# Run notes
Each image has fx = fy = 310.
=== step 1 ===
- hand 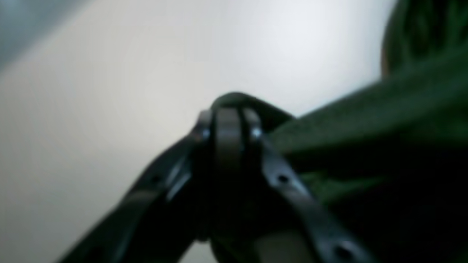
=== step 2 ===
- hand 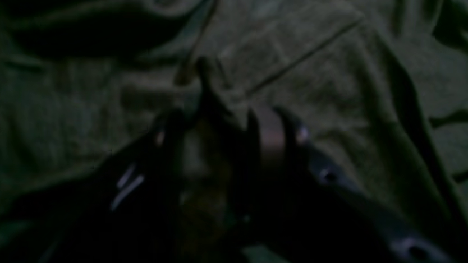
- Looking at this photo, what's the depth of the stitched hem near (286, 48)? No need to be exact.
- Around 15 cm.
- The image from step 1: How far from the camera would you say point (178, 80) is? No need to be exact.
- Around 25 cm.
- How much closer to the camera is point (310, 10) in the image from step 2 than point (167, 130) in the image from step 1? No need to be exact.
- 6 cm.
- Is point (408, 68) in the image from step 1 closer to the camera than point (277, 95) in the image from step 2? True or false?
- False.
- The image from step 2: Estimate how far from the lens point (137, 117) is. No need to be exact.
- Around 11 cm.
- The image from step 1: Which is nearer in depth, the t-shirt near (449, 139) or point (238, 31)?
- The t-shirt near (449, 139).
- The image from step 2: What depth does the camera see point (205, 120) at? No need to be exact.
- Around 12 cm.
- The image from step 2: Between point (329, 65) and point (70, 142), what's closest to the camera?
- Point (70, 142).
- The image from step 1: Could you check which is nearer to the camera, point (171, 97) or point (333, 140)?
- Point (333, 140).
